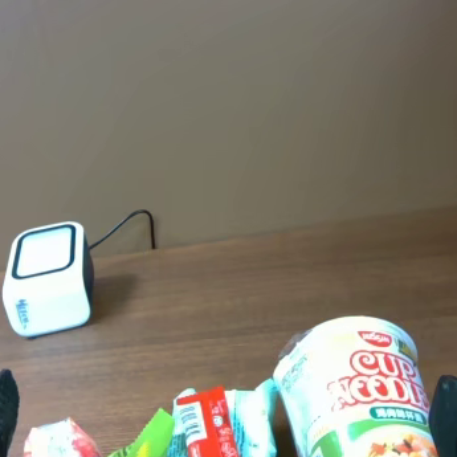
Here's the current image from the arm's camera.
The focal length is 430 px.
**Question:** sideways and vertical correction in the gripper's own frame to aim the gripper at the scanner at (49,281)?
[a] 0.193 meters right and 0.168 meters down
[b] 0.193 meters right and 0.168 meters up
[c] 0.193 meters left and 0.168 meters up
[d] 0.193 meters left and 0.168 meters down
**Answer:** d

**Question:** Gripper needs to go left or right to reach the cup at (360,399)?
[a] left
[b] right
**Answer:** b

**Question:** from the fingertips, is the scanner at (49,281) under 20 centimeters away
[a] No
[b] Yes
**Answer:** a

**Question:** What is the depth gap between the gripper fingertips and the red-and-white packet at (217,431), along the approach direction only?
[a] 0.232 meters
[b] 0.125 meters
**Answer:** b

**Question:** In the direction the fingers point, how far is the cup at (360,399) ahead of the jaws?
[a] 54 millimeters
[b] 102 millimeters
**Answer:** b

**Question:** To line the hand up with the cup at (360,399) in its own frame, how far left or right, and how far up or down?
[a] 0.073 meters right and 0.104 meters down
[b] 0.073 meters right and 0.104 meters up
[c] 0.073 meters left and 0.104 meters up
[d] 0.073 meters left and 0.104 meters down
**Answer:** a

